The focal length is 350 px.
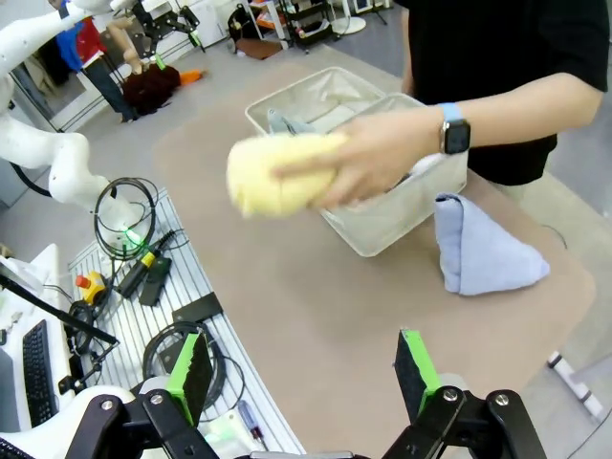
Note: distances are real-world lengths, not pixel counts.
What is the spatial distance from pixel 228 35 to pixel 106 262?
3705 mm

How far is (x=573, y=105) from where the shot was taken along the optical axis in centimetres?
35.5

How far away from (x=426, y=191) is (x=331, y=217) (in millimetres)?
187

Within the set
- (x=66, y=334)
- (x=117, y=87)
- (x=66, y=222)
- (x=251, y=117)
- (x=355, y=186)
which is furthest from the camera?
(x=117, y=87)

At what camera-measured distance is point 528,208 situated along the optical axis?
156.4 centimetres

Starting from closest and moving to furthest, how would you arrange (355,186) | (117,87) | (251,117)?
(355,186) < (251,117) < (117,87)

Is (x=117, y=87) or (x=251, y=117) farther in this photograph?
(x=117, y=87)

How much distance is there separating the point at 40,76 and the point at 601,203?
4.926 metres

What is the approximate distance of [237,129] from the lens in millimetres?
985

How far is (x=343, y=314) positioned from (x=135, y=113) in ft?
11.450

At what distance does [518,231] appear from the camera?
58.8cm

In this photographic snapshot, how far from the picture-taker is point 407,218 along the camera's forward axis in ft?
2.038

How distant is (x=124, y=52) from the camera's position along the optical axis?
267.7 centimetres

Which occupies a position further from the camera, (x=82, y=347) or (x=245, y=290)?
(x=82, y=347)

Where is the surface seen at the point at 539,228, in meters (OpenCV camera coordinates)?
(0.462, -0.017, 0.579)

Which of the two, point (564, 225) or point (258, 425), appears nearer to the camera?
point (258, 425)

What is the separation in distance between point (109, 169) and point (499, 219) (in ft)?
10.212

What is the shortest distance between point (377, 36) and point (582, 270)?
305.5 centimetres

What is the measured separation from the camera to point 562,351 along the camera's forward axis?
1.167m

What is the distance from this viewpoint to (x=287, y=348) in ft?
1.940

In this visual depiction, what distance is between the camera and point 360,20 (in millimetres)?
3097

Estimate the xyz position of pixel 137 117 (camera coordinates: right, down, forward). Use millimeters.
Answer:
(-1778, -1259, 3206)

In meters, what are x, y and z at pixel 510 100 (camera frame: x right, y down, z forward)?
(0.262, -0.175, 0.369)
